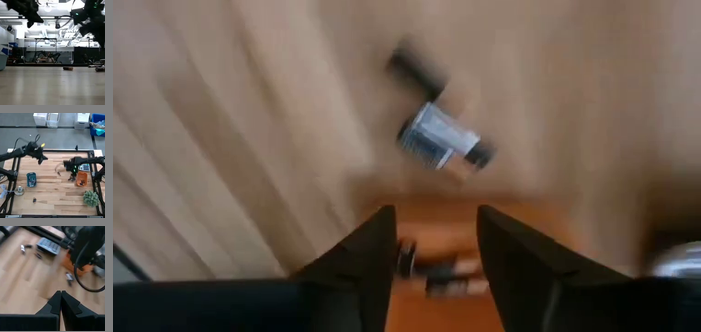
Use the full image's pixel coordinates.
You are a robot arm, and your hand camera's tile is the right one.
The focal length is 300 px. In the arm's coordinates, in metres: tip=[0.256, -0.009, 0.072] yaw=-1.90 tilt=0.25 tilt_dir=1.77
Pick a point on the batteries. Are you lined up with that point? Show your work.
Batteries: pixel (436, 139)
Going straight down, the gripper lands at: (461, 133)
Gap right in the image ≈ -0.015 m
Gap up in the image ≈ -0.004 m
Image right, in the arm's axes = (cos(yaw), sin(yaw)) = (cos(-1.90), sin(-1.90)) = (-0.323, -0.946)
Image up, in the arm's axes = (-sin(yaw), cos(yaw)) = (0.946, -0.323)
Move = gap right × image right + gap up × image up = -0.015 × (-0.323, -0.946) + (-0.004) × (0.946, -0.323) = (0.001, 0.015) m
Goal = tip + move = (0.256, -0.009) + (0.001, 0.015) = (0.257, 0.006) m
Distance to move = √(0.001² + 0.015²) = 0.015 m
Lined up (within 0.02 m)? 0.015 < 0.02, so yes
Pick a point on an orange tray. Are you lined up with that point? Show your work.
Orange tray: pixel (446, 228)
Going straight down, the gripper lands at: (461, 133)
Gap right in the image ≈ -0.003 m
Gap up in the image ≈ -0.061 m
Image right, in the arm's axes = (cos(yaw), sin(yaw)) = (cos(-1.90), sin(-1.90)) = (-0.323, -0.946)
Image up, in the arm's axes = (-sin(yaw), cos(yaw)) = (0.946, -0.323)
Move = gap right × image right + gap up × image up = -0.003 × (-0.323, -0.946) + (-0.061) × (0.946, -0.323) = (-0.057, 0.023) m
Goal = tip + move = (0.256, -0.009) + (-0.057, 0.023) = (0.199, 0.014) m
Distance to move = √((-0.057)² + 0.023²) = 0.061 m
Lined up (within 0.02 m)? 0.061 ≥ 0.02, so no
